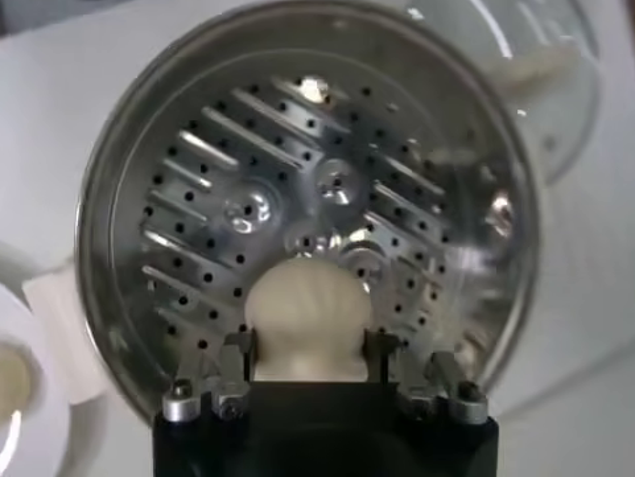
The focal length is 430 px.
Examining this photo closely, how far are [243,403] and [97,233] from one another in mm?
160

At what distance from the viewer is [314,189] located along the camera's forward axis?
325mm

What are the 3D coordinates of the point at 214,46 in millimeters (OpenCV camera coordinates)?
(-61, -112, 249)

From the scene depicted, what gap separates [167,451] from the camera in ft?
0.418

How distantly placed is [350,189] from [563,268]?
15.35 inches

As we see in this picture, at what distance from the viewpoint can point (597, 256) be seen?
0.592m

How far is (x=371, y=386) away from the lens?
16.5 cm

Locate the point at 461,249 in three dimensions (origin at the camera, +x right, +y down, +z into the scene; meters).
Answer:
(0.114, 0.008, 0.353)

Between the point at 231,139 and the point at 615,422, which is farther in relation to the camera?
the point at 615,422

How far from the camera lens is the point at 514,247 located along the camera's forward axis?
1.032ft

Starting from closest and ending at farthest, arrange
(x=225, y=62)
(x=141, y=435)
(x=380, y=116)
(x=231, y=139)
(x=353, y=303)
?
(x=353, y=303)
(x=225, y=62)
(x=231, y=139)
(x=380, y=116)
(x=141, y=435)

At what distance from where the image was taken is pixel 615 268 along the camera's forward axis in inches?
23.71

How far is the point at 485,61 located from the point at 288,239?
37.0cm

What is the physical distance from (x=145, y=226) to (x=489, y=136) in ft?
0.807

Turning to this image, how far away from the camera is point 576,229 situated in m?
0.580

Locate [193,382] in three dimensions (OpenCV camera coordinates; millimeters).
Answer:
(-44, 51, 151)

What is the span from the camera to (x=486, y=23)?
1.723 ft

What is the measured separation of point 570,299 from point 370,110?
16.66 inches

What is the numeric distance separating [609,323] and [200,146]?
59.4cm

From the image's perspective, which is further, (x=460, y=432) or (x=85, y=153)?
(x=85, y=153)

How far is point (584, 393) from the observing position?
0.575 m

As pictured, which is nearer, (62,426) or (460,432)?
(460,432)

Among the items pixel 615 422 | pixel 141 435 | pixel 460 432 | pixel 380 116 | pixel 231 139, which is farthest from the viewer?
pixel 615 422
